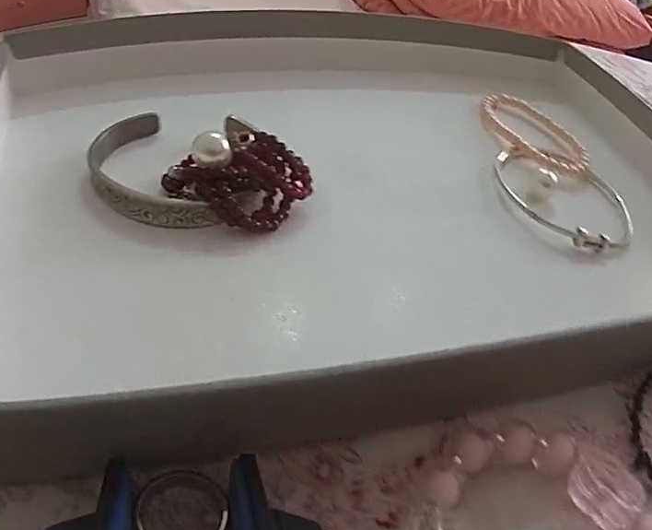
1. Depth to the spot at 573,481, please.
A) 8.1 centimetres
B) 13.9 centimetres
B)
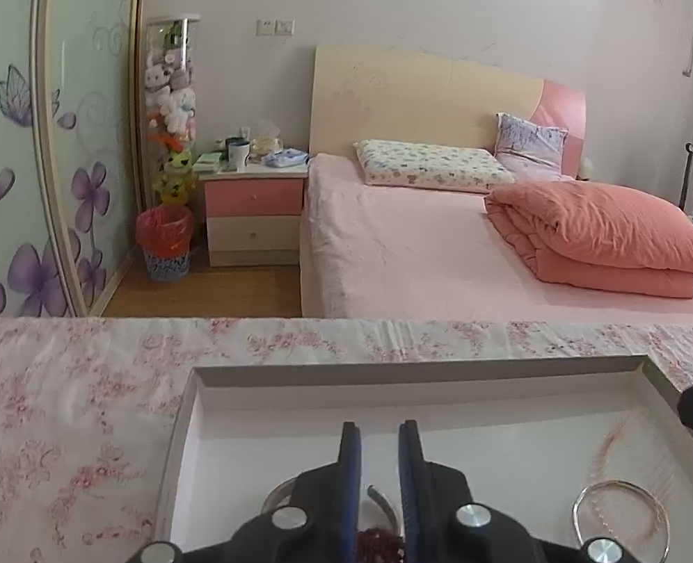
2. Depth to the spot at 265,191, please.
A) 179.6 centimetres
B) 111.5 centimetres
A)
